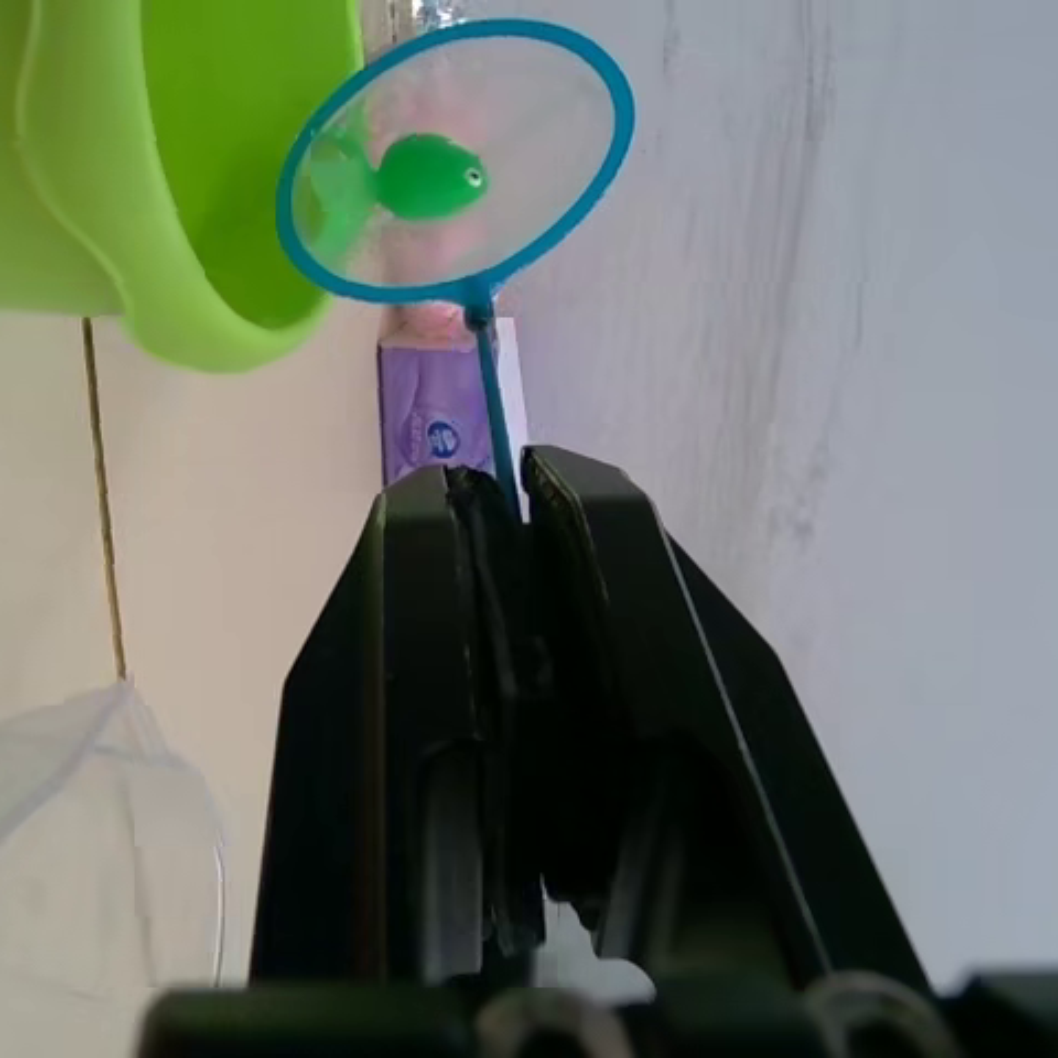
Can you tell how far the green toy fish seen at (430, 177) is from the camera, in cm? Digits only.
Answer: 16.1
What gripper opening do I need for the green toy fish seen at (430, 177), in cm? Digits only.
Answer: 1.9
